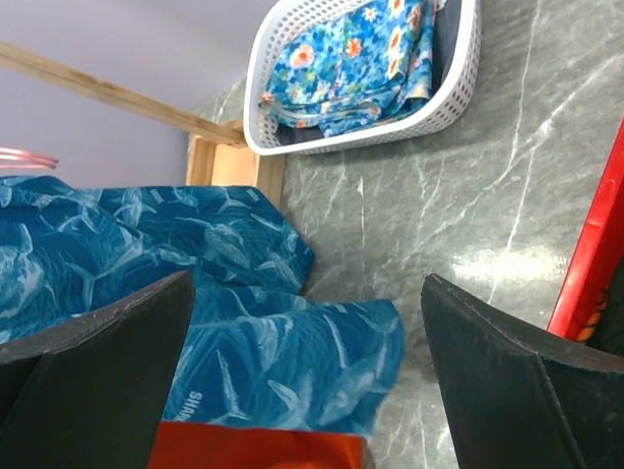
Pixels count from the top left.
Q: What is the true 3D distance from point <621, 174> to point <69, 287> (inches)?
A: about 16.1 inches
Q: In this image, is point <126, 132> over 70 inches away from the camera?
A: no
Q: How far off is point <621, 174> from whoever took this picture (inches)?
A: about 11.0 inches
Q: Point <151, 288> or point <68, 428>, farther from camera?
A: point <151, 288>
